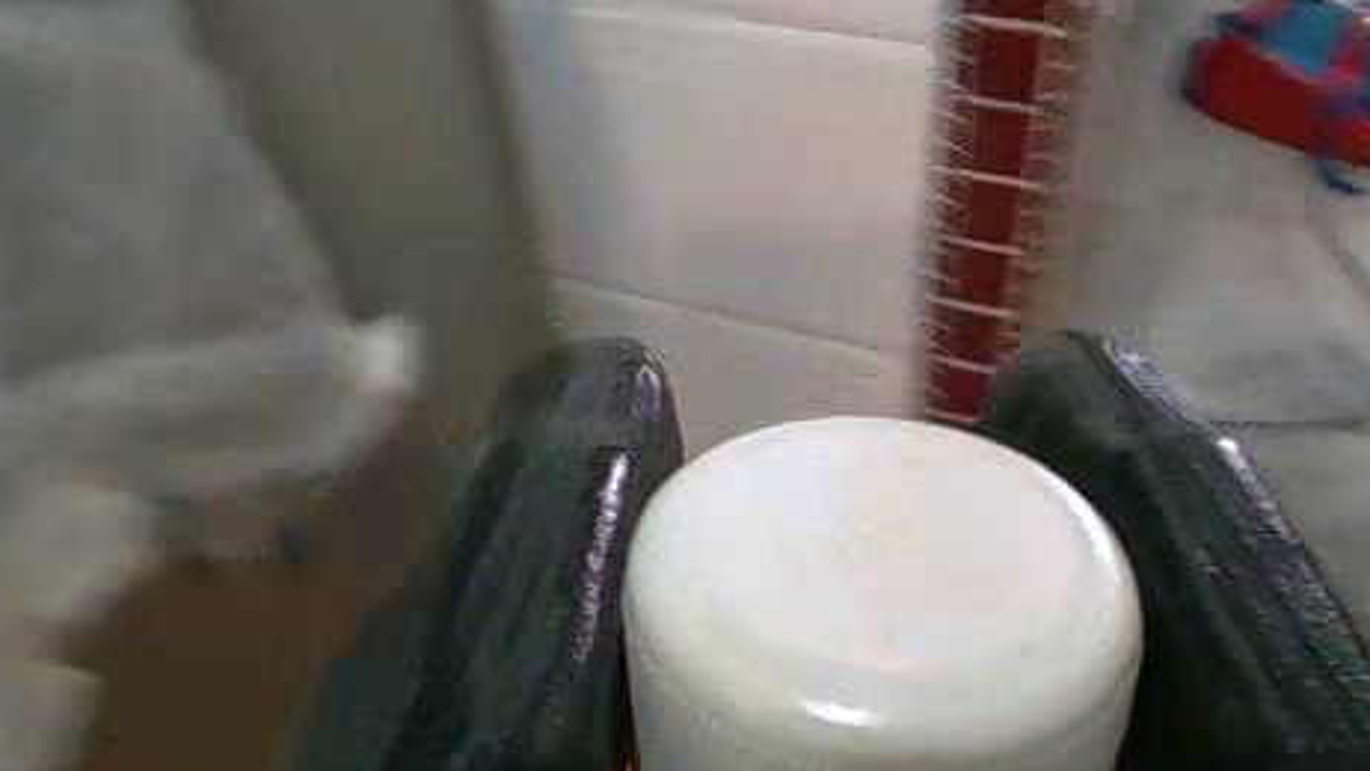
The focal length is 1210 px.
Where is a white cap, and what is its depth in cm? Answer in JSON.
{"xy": [882, 653], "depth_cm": 6.0}
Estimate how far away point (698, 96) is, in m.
0.720
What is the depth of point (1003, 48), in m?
0.625
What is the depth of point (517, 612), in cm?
6.1
